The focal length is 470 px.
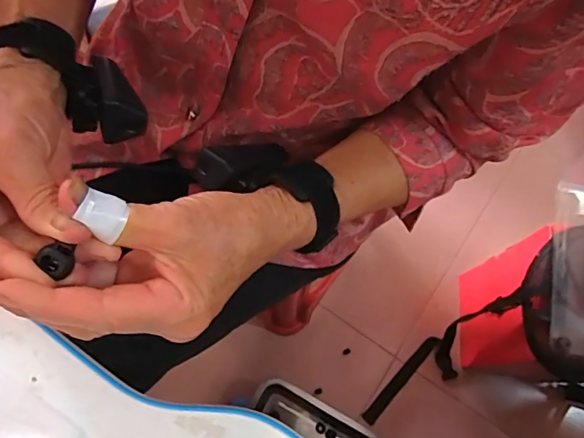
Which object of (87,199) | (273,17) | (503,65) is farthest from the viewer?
(273,17)

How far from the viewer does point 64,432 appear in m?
0.285

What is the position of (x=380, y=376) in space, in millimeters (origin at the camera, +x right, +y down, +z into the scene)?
(176, 314, 929)

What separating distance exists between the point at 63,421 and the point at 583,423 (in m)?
0.945

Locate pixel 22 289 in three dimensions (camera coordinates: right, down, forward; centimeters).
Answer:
(-12.2, 3.2, 20.5)

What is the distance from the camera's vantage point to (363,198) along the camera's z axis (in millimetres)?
320

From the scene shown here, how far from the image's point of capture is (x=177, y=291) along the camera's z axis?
22.8 cm

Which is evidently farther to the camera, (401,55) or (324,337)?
(324,337)

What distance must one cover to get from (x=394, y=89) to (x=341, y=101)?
7.0 centimetres

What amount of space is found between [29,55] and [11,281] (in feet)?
0.478

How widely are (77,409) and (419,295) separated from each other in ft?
2.615

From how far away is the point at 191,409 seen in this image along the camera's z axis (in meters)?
0.296

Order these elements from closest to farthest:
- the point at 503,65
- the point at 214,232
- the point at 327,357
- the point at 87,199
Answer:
1. the point at 87,199
2. the point at 214,232
3. the point at 503,65
4. the point at 327,357

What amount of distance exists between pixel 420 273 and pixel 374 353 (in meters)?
0.195

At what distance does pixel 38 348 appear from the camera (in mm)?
304

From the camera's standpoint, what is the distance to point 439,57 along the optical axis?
242 millimetres

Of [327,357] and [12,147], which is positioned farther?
[327,357]

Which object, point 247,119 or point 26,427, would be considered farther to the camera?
point 247,119

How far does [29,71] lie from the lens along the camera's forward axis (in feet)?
0.858

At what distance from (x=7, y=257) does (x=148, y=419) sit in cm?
14.4

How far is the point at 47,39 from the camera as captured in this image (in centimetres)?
29.1

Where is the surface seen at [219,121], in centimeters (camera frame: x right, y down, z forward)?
(-5.8, -7.7, 37.1)

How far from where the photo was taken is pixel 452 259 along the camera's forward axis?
99.4 cm
